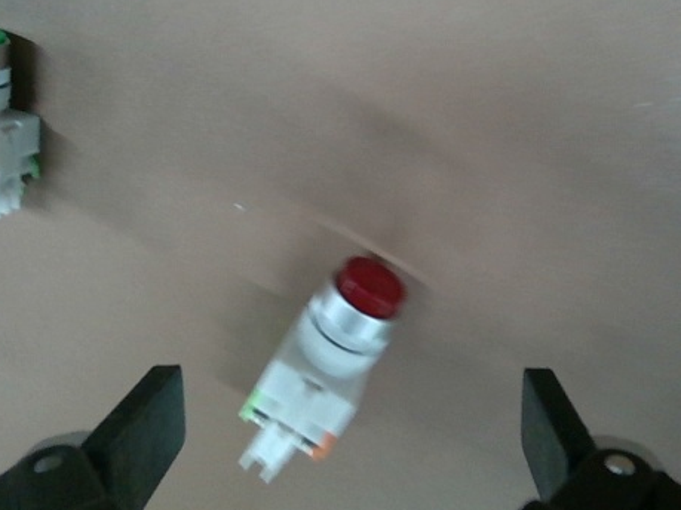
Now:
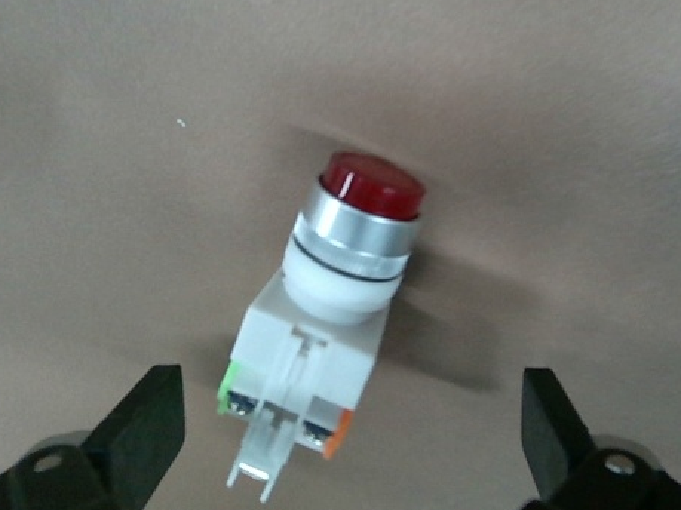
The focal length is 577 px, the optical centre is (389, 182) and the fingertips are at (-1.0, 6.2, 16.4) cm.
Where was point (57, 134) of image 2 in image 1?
[145, 198]
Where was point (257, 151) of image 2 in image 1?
[292, 236]
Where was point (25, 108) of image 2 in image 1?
[124, 176]
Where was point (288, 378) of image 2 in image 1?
[293, 407]
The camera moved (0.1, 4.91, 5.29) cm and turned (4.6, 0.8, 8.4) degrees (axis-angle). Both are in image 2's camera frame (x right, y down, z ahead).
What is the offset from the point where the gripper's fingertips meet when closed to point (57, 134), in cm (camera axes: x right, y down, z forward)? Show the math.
Same point in image 1: (145, 198)
Lens distortion: small
With the camera's turn undone = (145, 198) rotated by (-4.6, -0.8, -8.4) degrees = (142, 281)
Shift in y = 281 - 134 = 147 px
Pixels from centre = 281 - 182 = 99 px
Depth = (focal length * move down - pixels from centre * move ahead) / shift = (577 * 4.91 - 99 * 5.29) / 147 = (2833.07 - 523.71) / 147 = 2309.36 / 147 = 15.7 cm
Right of the camera = (x - centre x) * depth / focal length = (57 - 389) * 15.7 / 577 = -9.0 cm
Down from the camera = (y - centre y) * depth / focal length = (134 - 182) * 15.7 / 577 = -1.3 cm
From the fingertips = (right, down, depth) - fingertips = (-9.0, -1.3, 15.7) - (-1.0, 6.2, 16.4) = (-8.0, -7.5, -0.7) cm
Would the fingertips close on that exact spot? no
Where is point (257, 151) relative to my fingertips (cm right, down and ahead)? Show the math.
Same point in image 1: (292, 236)
Lens distortion: small
With the camera's turn undone = (292, 236) rotated by (-4.6, -0.8, -8.4) degrees = (295, 298)
Shift in y = 298 - 151 = 147 px
Pixels from centre = 298 - 182 = 116 px
Depth = (focal length * move down - pixels from centre * move ahead) / shift = (577 * 4.91 - 116 * 5.29) / 147 = (2833.07 - 613.64) / 147 = 2219.43 / 147 = 15.1 cm
Right of the camera = (x - centre x) * depth / focal length = (257 - 389) * 15.1 / 577 = -3.5 cm
Down from the camera = (y - centre y) * depth / focal length = (151 - 182) * 15.1 / 577 = -0.8 cm
From the fingertips = (right, down, depth) - fingertips = (-3.5, -0.8, 15.1) - (-1.0, 6.2, 16.4) = (-2.5, -7.0, -1.3) cm
Would the fingertips close on that exact spot? no
